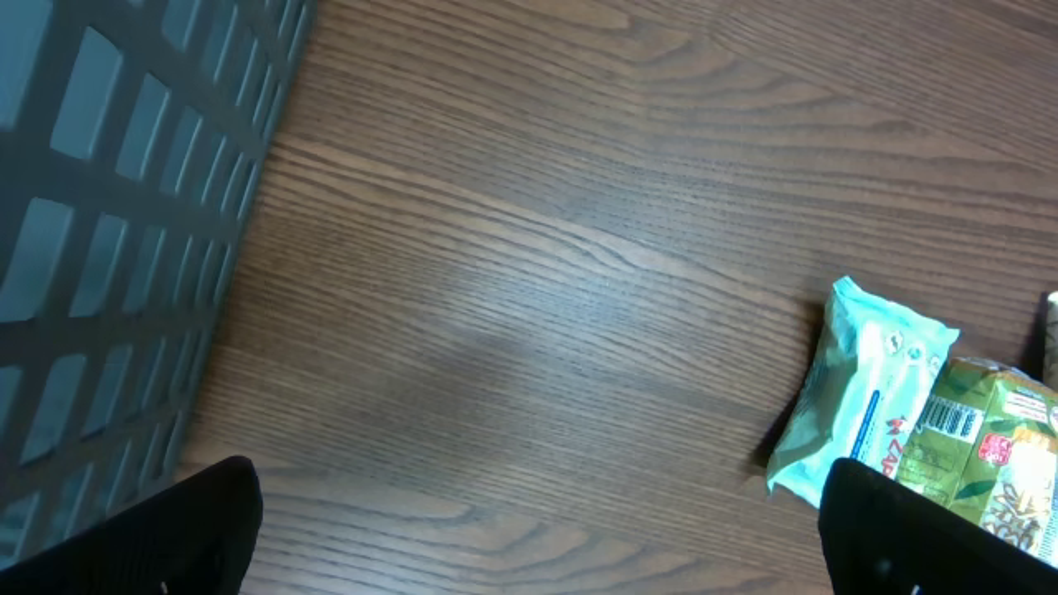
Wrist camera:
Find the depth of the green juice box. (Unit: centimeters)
approximately 29.0 cm
